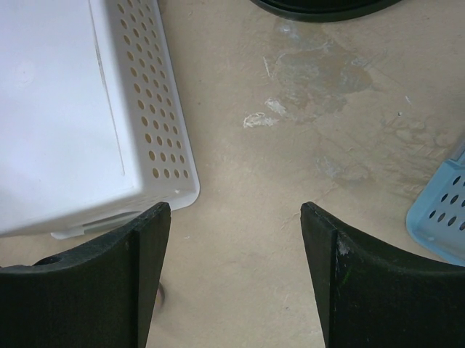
the blue basket at (x=437, y=215) lateral position vs fingertips - right by 14.6 cm
fingertip plane to the blue basket at (x=437, y=215) - 2.5 cm
